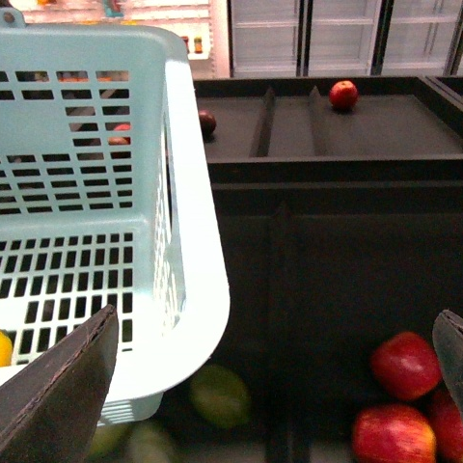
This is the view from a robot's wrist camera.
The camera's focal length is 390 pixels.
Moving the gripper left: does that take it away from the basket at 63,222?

No

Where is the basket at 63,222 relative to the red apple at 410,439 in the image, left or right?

left

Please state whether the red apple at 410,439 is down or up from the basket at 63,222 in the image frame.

down

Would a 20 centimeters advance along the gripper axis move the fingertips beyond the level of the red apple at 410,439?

Yes

